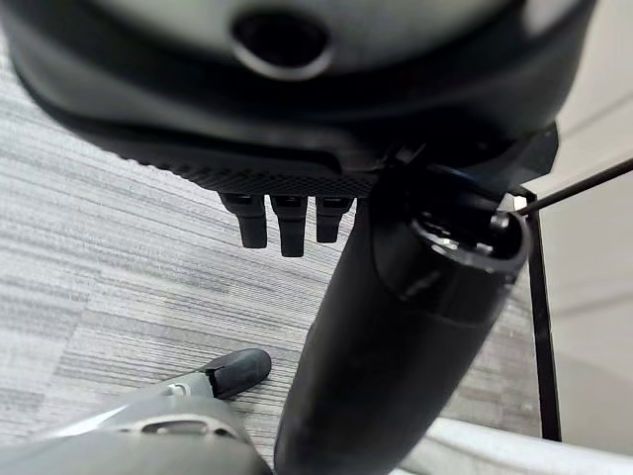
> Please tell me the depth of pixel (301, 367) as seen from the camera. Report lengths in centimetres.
That's 10.2 cm.
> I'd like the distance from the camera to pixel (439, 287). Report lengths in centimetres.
Its depth is about 6.7 cm.
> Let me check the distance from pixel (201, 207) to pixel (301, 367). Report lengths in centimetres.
Estimated: 55.2 cm.
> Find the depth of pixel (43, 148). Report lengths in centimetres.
Roughly 50.6 cm from the viewpoint.
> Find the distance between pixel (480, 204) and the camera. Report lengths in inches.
Maybe 2.9 in.
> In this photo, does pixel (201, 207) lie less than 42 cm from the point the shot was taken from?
No
